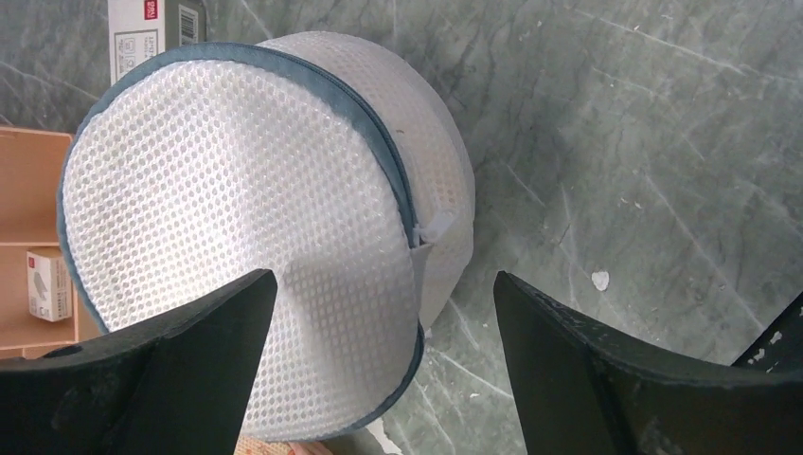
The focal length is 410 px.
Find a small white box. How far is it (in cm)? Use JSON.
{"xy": [48, 293], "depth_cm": 32.4}
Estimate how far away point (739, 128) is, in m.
0.19
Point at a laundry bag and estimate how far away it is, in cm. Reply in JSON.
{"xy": [266, 155], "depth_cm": 13.6}
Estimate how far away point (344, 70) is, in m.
0.15
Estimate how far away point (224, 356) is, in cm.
10.8
